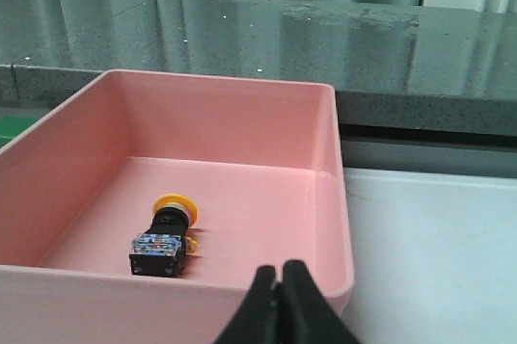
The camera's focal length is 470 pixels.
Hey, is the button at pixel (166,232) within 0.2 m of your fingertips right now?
No.
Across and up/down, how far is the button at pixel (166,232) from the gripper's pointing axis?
Left by 0.093 m, then down by 0.108 m.
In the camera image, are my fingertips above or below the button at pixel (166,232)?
Below.
